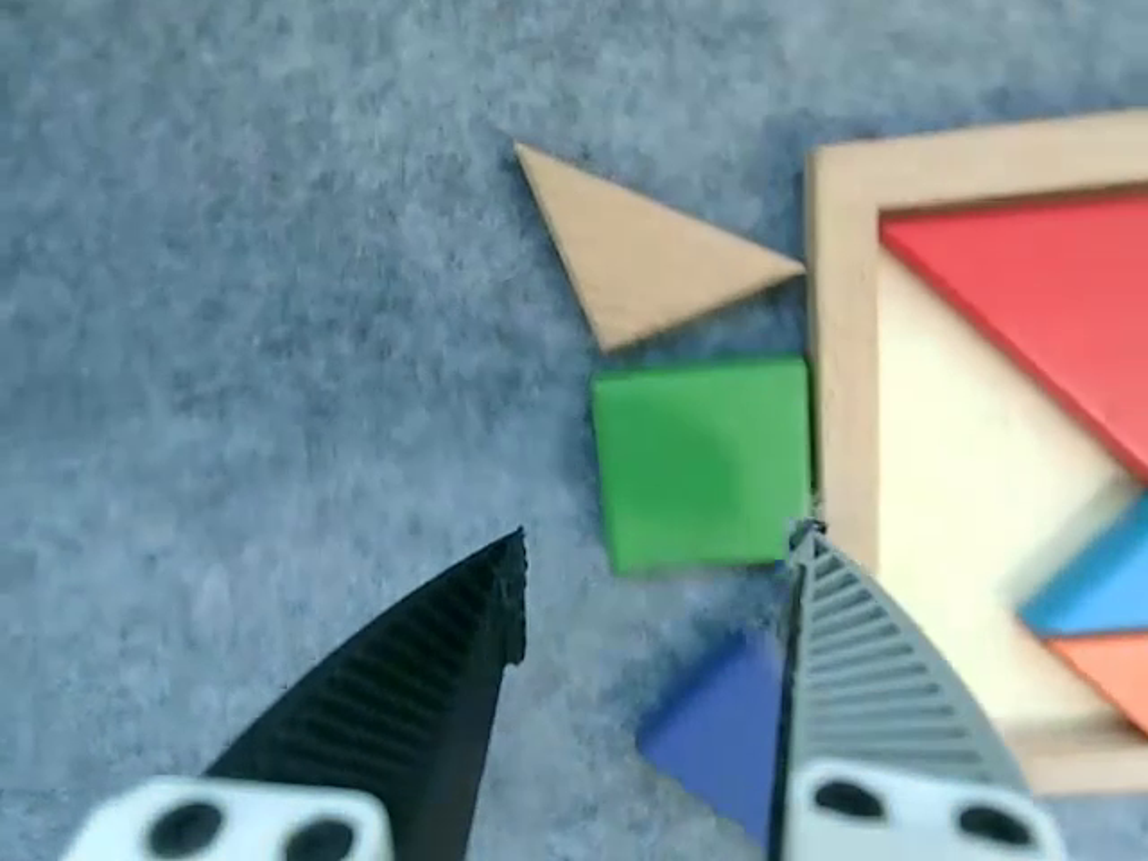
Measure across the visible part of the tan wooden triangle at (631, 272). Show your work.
Physical size: about 2.4 cm
Opposite edges: (600, 347), (661, 203)
Size in the image = sqrt((661 - 600)^2 + (347 - 203)^2) = 156 px
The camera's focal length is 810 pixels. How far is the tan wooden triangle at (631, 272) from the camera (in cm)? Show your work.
Distance = focal length * physical size / size in the image = 810 * 2.4 / 156 = 12.5 cm
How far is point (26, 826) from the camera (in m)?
0.179
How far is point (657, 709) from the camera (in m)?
0.160
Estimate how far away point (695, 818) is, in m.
0.170
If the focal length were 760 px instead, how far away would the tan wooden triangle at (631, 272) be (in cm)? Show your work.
Distance = focal length * physical size / size in the image = 760 * 2.4 / 156 = 11.7 cm
